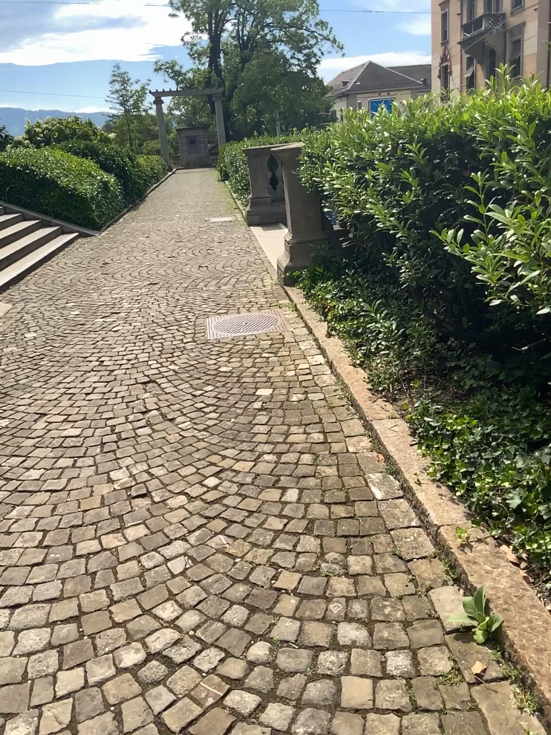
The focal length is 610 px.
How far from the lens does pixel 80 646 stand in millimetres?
1884

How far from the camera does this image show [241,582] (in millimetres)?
2117

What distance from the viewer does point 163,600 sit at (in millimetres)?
2057

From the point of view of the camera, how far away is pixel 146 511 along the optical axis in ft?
8.46

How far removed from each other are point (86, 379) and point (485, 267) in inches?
117

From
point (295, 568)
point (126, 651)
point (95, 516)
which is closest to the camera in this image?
point (126, 651)

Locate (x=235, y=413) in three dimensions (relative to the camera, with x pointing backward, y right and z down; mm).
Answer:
(-3473, -221, 307)

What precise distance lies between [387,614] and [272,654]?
1.25ft

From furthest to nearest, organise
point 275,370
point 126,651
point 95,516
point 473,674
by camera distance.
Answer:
point 275,370
point 95,516
point 126,651
point 473,674

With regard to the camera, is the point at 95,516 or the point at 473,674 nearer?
the point at 473,674

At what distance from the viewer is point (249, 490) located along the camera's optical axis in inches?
106

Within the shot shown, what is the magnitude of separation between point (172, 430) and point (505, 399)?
1.71m

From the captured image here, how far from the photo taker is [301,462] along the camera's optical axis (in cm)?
289

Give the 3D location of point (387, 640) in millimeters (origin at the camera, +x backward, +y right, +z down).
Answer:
(-1810, 335, 831)

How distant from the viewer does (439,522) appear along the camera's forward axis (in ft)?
7.34

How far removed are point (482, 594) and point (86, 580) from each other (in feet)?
4.41

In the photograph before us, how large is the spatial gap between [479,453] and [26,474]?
213 cm

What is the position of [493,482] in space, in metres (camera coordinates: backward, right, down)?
(-2.28, 0.82, 0.46)

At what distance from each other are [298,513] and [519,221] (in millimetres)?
1386

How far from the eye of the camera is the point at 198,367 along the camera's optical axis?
4293 mm

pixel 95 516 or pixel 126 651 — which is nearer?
pixel 126 651

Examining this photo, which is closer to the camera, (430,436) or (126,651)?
(126,651)

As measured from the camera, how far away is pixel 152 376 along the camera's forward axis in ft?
13.8
